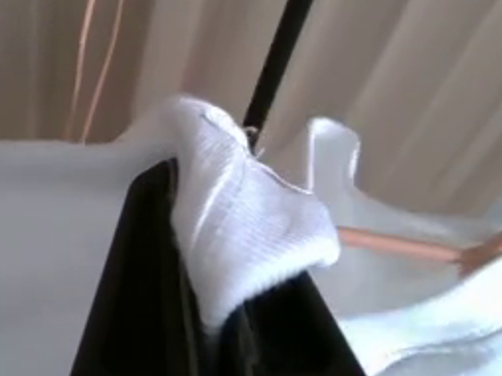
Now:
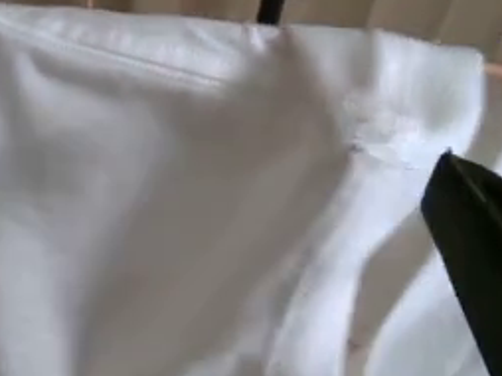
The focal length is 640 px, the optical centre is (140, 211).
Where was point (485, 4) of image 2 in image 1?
out of view
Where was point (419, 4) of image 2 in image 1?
out of view
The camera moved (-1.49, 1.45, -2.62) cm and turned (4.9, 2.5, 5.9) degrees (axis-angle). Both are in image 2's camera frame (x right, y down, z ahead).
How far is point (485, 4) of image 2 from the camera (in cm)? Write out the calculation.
Match in image 1: out of view, so can't triangulate
Depth ~ 97.7 cm
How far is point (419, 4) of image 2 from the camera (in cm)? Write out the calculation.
Match in image 1: out of view, so can't triangulate
Depth ~ 90.9 cm
